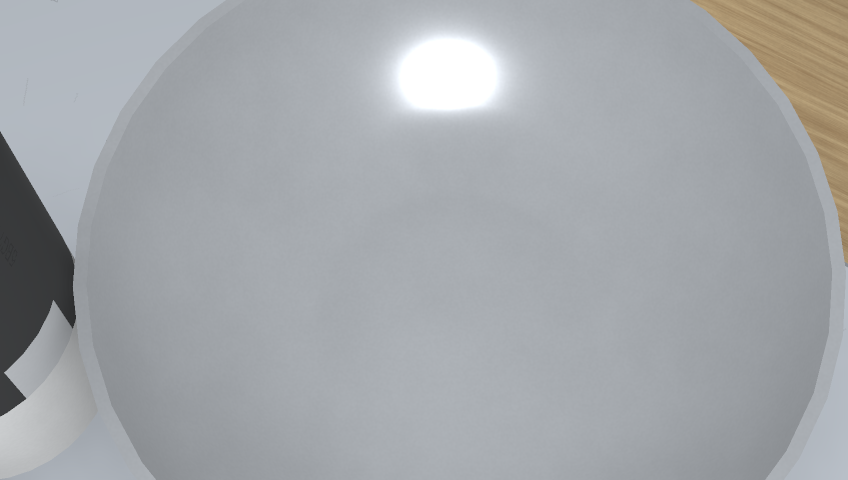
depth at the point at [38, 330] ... 0.308 m
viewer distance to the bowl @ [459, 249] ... 0.375 m
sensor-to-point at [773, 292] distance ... 0.341 m
